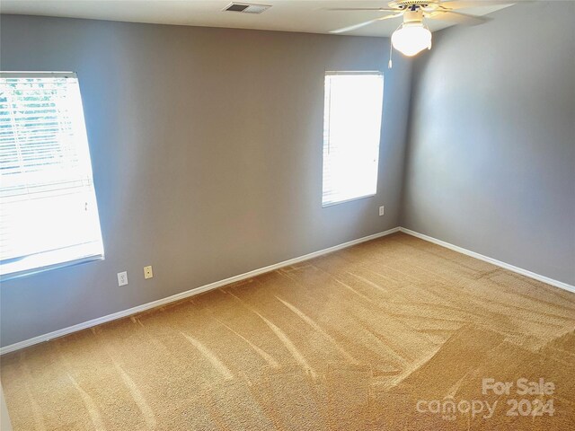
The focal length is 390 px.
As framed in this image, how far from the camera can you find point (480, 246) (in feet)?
13.4

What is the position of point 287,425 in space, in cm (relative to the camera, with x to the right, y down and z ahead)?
(0, 113, 208)

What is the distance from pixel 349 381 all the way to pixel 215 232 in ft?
5.61

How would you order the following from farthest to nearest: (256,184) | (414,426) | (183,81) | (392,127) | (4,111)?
(392,127), (256,184), (183,81), (4,111), (414,426)

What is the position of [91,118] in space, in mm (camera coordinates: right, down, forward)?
(-1360, -669, 2674)

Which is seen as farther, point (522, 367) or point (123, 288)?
point (123, 288)

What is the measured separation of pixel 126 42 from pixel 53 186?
1125 millimetres

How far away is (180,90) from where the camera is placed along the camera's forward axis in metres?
2.97

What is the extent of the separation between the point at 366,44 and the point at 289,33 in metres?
0.96

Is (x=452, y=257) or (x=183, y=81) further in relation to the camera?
(x=452, y=257)

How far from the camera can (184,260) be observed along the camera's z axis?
334cm

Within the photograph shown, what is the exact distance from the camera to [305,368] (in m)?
2.50

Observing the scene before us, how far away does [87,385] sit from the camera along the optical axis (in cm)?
240

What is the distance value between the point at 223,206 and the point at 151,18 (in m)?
1.53

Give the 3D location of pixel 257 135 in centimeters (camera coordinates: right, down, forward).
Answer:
(-27, -72, 344)

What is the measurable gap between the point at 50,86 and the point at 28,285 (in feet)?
4.47

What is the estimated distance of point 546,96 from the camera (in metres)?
3.29

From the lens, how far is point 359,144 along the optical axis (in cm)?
429

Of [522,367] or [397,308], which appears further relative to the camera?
[397,308]

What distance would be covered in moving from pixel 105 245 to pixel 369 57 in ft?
10.2

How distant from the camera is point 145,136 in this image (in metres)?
2.91

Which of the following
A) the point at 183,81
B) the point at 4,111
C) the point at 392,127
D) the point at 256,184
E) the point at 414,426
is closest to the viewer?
the point at 414,426

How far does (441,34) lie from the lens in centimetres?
398
